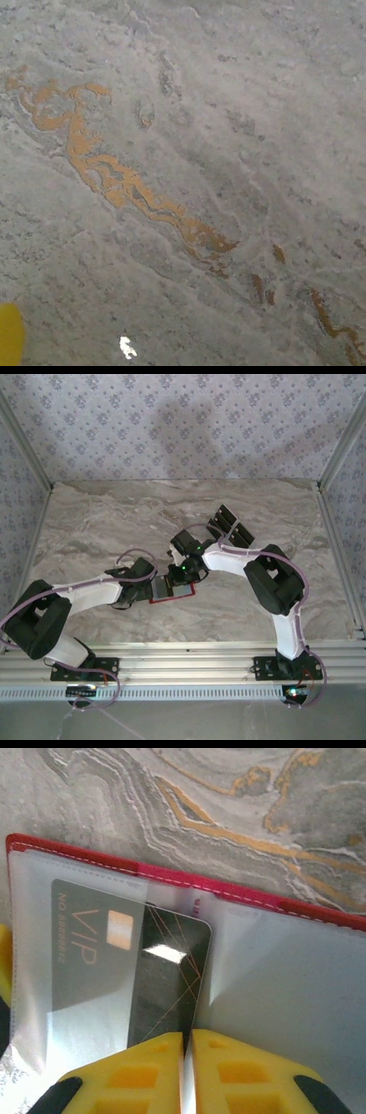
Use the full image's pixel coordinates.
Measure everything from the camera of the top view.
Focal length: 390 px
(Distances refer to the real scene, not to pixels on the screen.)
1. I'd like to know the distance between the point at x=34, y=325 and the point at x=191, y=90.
73 mm
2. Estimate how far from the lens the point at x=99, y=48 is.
97 mm
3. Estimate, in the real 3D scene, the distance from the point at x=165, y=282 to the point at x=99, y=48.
61 mm
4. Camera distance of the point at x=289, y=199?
91 mm
